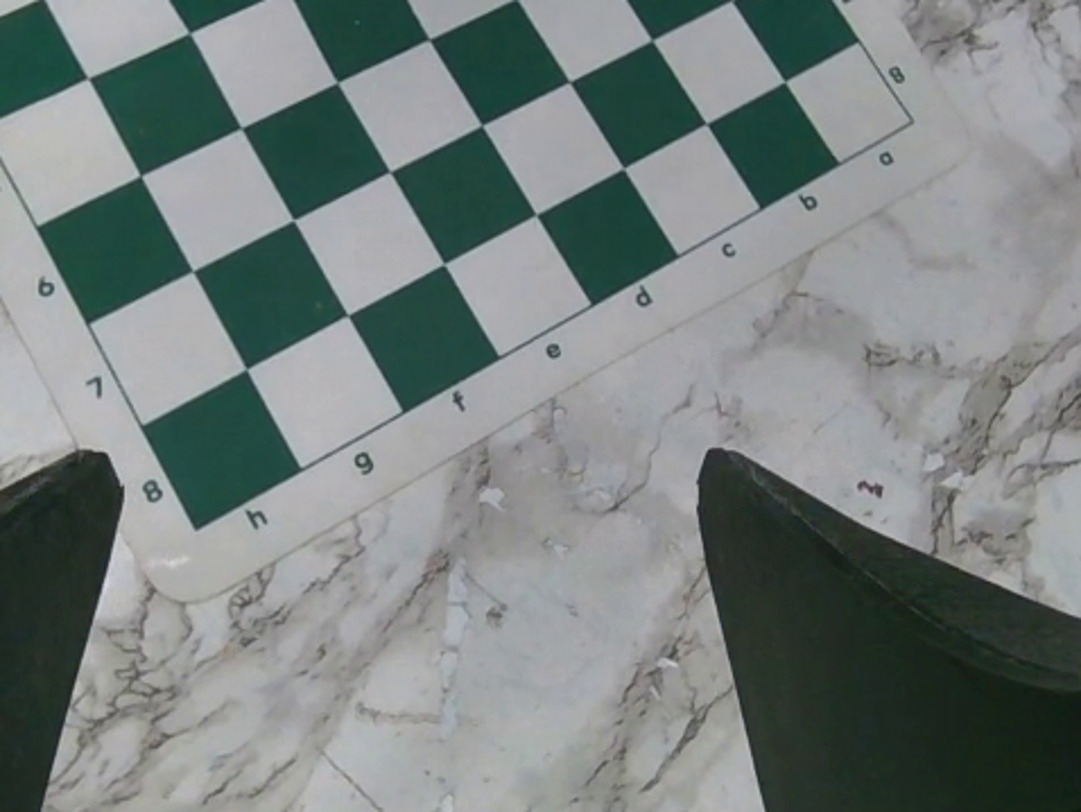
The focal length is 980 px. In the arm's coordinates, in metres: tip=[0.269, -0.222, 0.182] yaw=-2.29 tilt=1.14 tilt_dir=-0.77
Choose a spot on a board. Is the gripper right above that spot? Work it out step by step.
Board: pixel (399, 82)
Where the gripper would land: (362, 548)
Error right in the picture ≈ 0.009 m
Error up in the picture ≈ 0.160 m
Picture right, in the arm's axes = (cos(yaw), sin(yaw)) = (cos(-2.29), sin(-2.29)) = (-0.659, -0.752)
Picture up, in the arm's axes = (-sin(yaw), cos(yaw)) = (0.752, -0.659)
Move = error right · picture right + error up · picture up = 0.009 · (-0.659, -0.752) + 0.160 · (0.752, -0.659) = (0.114, -0.112) m
Target = tip + move = (0.269, -0.222) + (0.114, -0.112) = (0.383, -0.334) m
Length of the move = √(0.114² + (-0.112)²) = 0.160 m
Lined up (within 0.02 m)? 0.160 ≥ 0.02, so no
